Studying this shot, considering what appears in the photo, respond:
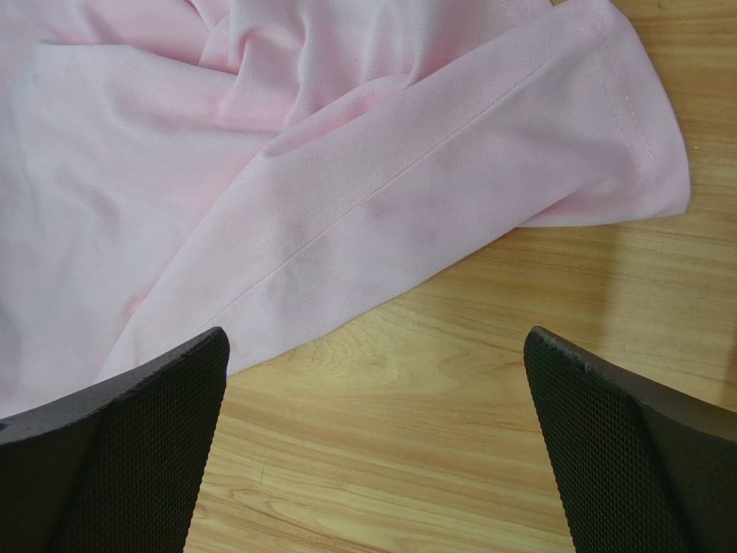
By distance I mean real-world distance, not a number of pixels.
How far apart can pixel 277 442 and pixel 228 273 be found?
96 mm

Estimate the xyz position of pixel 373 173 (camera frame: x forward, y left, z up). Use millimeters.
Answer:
(238, -3, 50)

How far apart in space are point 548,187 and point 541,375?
0.350 ft

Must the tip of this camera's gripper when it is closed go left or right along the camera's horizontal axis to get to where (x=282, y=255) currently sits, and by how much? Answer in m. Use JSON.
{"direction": "left", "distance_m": 0.048}

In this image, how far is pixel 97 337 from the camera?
308 mm

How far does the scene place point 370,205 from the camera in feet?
0.788

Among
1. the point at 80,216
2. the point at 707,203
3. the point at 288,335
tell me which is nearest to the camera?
the point at 707,203

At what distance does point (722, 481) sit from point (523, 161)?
0.172 metres

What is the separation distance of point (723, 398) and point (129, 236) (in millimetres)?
309

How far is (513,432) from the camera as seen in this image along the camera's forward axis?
0.230 metres

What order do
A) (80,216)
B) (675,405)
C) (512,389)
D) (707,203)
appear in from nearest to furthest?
(675,405) → (707,203) → (512,389) → (80,216)

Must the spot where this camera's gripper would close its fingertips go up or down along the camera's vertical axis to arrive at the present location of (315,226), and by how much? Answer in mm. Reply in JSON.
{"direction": "up", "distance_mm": 42}

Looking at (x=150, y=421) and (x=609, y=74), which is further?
(x=609, y=74)

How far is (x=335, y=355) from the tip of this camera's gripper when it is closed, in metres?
0.110

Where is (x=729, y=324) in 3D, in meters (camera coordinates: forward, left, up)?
(0.195, -0.147, -0.019)

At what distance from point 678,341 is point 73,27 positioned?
355 mm

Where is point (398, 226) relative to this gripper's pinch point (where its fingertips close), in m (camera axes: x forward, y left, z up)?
(0.087, -0.011, 0.041)

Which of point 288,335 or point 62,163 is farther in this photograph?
point 62,163

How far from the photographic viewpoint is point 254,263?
10.43 inches

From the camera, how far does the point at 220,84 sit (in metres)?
0.260

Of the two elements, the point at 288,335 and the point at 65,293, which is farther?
the point at 65,293

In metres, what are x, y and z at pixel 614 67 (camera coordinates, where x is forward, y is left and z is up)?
(0.199, -0.101, 0.086)

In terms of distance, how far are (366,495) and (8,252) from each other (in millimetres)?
275

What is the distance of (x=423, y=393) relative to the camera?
0.242 m

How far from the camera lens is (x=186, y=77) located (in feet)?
0.871

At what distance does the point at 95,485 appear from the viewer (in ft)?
0.267

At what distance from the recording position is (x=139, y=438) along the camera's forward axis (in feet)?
0.312
